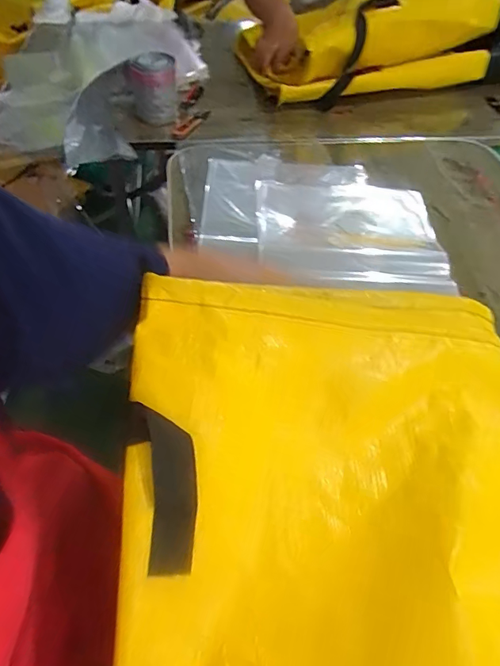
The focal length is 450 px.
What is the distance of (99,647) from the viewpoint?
15.24 inches

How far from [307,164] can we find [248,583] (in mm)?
670

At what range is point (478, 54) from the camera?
37.40 inches

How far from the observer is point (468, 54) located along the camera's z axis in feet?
3.104

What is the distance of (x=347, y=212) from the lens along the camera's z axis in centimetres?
69.6

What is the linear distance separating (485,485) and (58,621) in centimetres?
37.9

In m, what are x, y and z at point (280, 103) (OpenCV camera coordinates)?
(0.059, -0.451, 0.893)

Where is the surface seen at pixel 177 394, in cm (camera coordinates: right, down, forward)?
(-5.1, 4.4, 32.1)

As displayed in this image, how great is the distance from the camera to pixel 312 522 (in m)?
0.346

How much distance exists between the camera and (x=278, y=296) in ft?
1.187

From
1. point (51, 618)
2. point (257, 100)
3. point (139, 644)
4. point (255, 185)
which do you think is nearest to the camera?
point (139, 644)

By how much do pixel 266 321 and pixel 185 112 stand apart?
66.7cm

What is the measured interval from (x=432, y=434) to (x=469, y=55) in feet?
3.057

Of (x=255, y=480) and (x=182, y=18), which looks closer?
(x=255, y=480)

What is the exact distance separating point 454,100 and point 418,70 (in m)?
0.115

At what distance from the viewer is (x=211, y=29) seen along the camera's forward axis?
107.8 cm

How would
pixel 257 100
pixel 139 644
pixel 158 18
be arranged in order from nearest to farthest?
pixel 139 644 → pixel 257 100 → pixel 158 18

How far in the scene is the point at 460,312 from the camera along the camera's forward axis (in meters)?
0.433

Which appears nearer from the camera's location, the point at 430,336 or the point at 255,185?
the point at 430,336

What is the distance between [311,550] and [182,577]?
0.098 meters

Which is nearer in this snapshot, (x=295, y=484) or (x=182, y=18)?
(x=295, y=484)

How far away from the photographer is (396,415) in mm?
380

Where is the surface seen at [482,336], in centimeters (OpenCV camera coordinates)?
(22.3, 0.3, 42.9)
